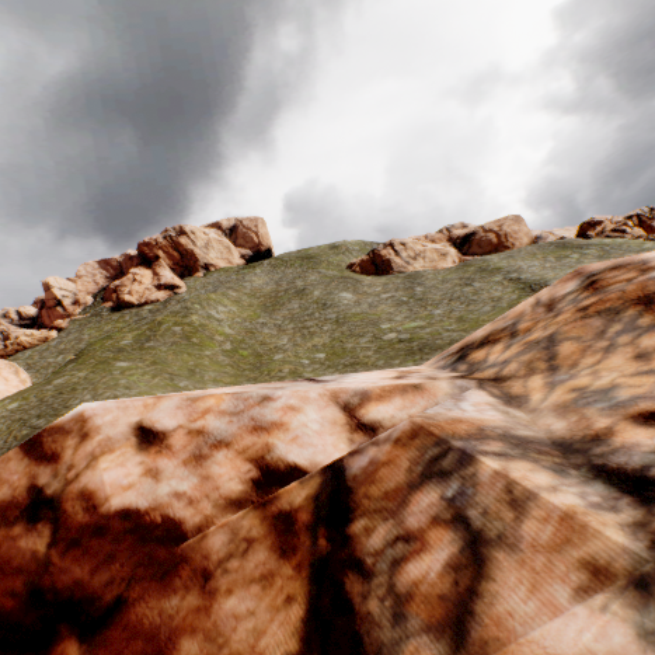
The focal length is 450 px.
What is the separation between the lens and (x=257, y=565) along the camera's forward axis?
3.35m

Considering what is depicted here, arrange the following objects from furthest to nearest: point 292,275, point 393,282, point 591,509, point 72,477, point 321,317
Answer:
point 292,275, point 393,282, point 321,317, point 72,477, point 591,509

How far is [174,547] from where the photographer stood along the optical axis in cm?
372

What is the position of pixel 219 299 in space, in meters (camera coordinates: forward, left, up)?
(53.75, 13.22, 3.19)

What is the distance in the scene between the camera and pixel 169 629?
323cm

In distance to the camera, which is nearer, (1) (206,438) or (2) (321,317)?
(1) (206,438)

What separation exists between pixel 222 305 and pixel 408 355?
28.1 meters

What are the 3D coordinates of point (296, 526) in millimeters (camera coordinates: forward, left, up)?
(3451, 253, -1592)

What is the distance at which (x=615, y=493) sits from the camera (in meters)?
3.00

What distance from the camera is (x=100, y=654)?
10.7 ft

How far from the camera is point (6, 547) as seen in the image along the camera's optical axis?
388 centimetres

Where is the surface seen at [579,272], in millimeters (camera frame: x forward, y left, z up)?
(6778, -3579, 745)

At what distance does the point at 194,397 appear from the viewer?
4794mm

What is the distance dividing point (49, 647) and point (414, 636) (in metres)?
3.09

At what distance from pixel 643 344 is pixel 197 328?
128ft

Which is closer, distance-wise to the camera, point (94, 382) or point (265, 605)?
point (265, 605)

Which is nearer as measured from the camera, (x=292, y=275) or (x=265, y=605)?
(x=265, y=605)

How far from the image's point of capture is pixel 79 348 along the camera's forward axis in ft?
189

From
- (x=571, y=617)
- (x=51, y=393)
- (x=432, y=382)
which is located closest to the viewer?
(x=571, y=617)

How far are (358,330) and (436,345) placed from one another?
10028 mm

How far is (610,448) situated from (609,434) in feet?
0.56

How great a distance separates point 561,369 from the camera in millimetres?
4672

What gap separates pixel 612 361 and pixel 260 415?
3.44 meters
